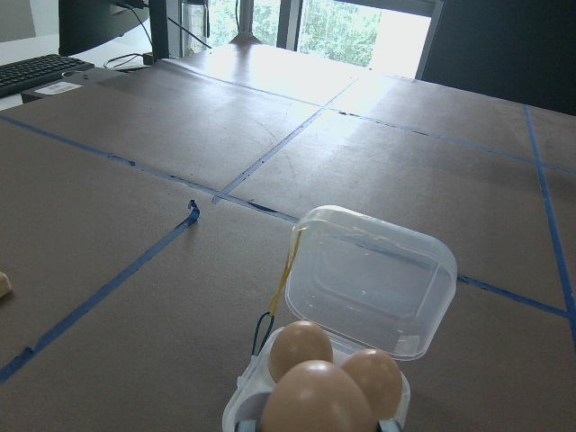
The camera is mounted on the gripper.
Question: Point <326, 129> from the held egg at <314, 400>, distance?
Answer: around 64.1 cm

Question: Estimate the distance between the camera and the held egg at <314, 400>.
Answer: around 15.5 cm

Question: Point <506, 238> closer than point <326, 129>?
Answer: yes

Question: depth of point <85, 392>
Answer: around 28.7 cm

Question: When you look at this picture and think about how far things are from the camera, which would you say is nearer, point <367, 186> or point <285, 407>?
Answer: point <285, 407>

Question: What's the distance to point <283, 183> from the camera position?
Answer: around 56.8 cm

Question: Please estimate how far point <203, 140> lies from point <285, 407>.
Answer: around 54.1 cm

